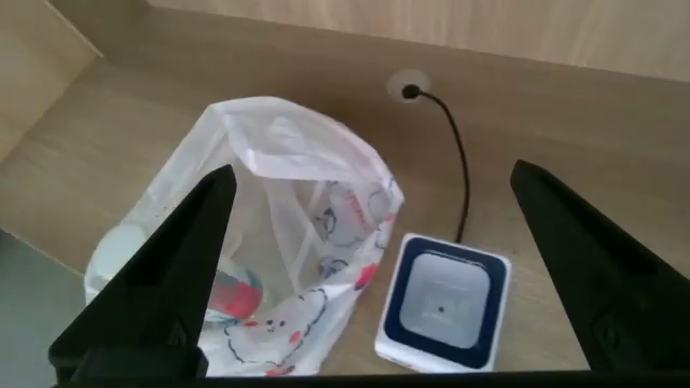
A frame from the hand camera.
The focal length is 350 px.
what is distance of the bag at (287, 233) to the camera
In mm, please. Leave out the unit.
397
Which one is less deep in the scene, pixel (154, 140) or the scanner at (442, 307)?
scanner at (442, 307)
What depth would a depth sensor at the camera report for pixel (138, 168)? In mm, please. Leave out the unit.
497
From where the camera sits, does pixel (231, 42) lie nearer than pixel (273, 191)? (yes/no)
No
Is pixel (28, 40) at less than 400 mm from the camera? (yes/no)
No
Could you check if pixel (105, 192) is closer to the camera than 1100 mm? (yes/no)
Yes
Looking at this photo, what's the depth of pixel (540, 111)? In mm, please. Leave out the unit.
413
